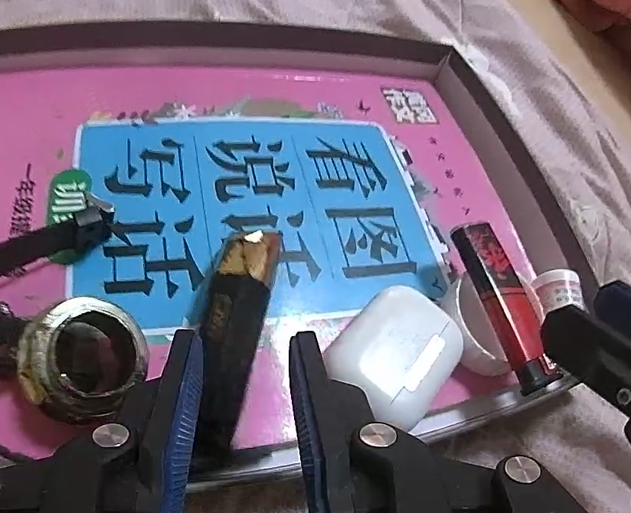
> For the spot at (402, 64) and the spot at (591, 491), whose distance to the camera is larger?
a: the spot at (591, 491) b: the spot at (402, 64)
b
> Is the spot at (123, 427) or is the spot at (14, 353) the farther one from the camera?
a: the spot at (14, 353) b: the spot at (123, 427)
a
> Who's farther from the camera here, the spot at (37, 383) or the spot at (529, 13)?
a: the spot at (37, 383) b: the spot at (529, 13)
b
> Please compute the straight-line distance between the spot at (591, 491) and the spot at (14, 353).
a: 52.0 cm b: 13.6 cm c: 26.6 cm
c
